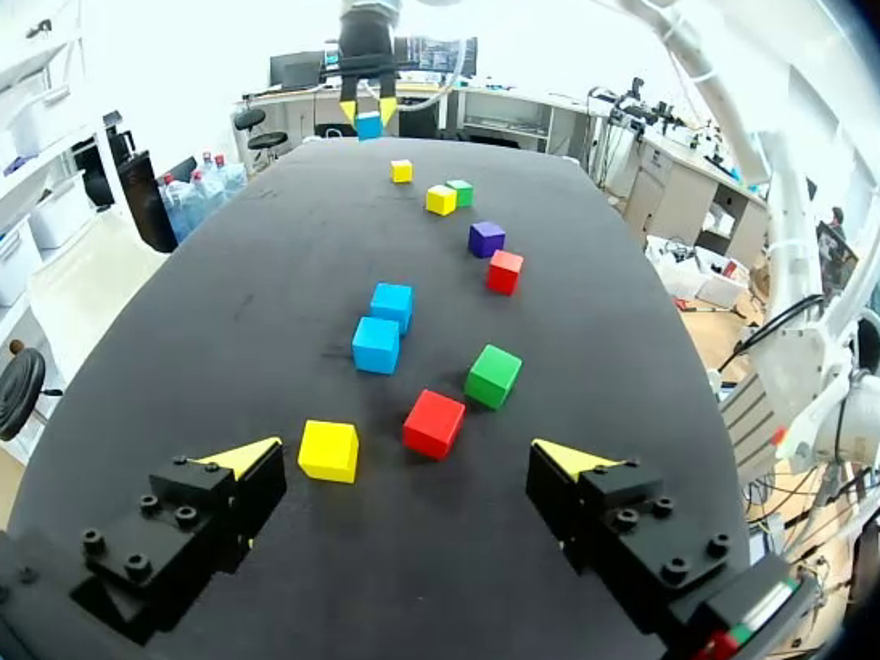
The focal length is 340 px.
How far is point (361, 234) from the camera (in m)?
0.42
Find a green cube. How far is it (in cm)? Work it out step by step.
Position in the image: (494, 371)
Opposite edges: (479, 401), (504, 351)
Size in the image = sqrt((504 - 479)**2 + (401 - 351)**2) = 56 px
Actual size ~ 4.1 cm
Depth = focal length * actual size / size in the image = 340 * 4.1 / 56 = 24.9 cm
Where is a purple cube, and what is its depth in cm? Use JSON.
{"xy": [483, 234], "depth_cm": 36.3}
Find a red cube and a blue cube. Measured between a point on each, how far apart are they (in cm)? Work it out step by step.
Red cube: pixel (433, 422), depth ~ 20.5 cm
Blue cube: pixel (377, 338), depth ~ 25.3 cm
Offset in the image plane ~ 6.3 cm
Depth offset = 25.3 - 20.5 = 4.8 cm
Distance = sqrt(offset in the image plane**2 + depth offset**2) = sqrt(6.3**2 + 4.8**2) = 7.9 cm
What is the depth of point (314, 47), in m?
2.39
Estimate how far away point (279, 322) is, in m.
0.30
